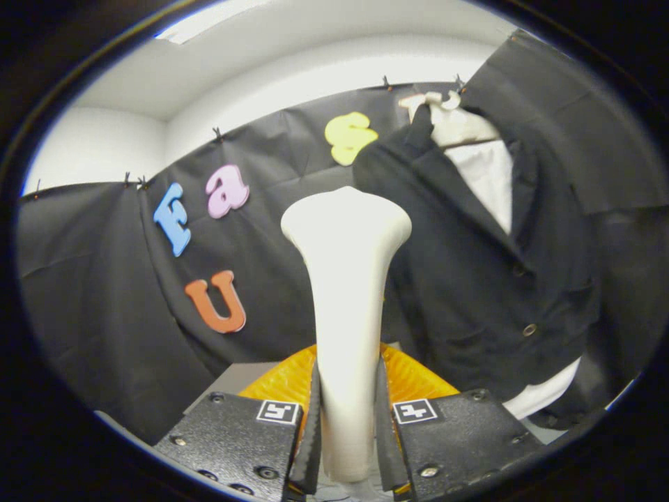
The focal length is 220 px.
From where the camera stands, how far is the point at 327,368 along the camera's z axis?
105 mm

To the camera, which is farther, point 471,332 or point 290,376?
point 471,332

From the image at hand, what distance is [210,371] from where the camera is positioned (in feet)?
2.728

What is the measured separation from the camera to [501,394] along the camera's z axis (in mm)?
237

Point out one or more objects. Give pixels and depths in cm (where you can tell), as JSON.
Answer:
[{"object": "ceiling panel", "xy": [206, 24]}, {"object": "white steamer", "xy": [345, 293], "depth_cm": 12.3}, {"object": "black jacket", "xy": [478, 279], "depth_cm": 27.0}]

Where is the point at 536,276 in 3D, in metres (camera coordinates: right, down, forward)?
(0.308, 0.043, 0.235)

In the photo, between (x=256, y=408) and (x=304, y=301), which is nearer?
(x=256, y=408)

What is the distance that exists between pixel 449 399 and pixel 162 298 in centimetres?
115.0

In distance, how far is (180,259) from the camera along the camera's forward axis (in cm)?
80.6

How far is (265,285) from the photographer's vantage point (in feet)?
2.590

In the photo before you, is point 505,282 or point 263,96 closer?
point 505,282

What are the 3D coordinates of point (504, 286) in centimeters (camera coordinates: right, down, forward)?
(24.8, 5.8, 25.5)

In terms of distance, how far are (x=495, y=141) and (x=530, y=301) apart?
31.8 cm

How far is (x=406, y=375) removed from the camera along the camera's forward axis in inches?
3.69

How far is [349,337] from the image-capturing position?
0.366 ft

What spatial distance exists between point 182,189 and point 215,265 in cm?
42.8

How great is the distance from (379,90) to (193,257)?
3.750 ft

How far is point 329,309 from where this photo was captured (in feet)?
0.401
